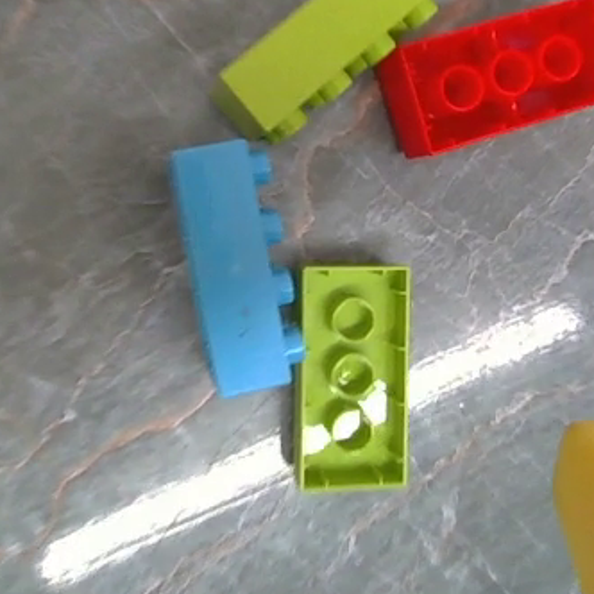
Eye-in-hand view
Suppose the camera were aimed squarely at the light blue studded plastic brick located at (x=228, y=272). Which way, left or right, should it pan to center the long lime green brick located at (x=333, y=34)?
Answer:
right
To keep a tool well away from the flat lime green brick located at (x=353, y=376), on which side of the red rectangular brick located at (x=503, y=97) should it wait, left or right in the image?
Answer:
right
If the long lime green brick located at (x=333, y=34) is dragged toward the light blue studded plastic brick located at (x=228, y=272), which side of the long lime green brick located at (x=333, y=34) trails, right or left?
Answer:
right
Answer false or true: the flat lime green brick located at (x=353, y=376) is to the left of the red rectangular brick located at (x=503, y=97).
Answer:
true
If you crop this photo a little at a time from the bottom edge, which of the flat lime green brick located at (x=353, y=376) or the long lime green brick located at (x=333, y=34) gets cut off first?
Answer:
the flat lime green brick
Reading the image from its top edge downward, does the flat lime green brick located at (x=353, y=376) come before the long lime green brick located at (x=333, y=34)?
Answer:
no
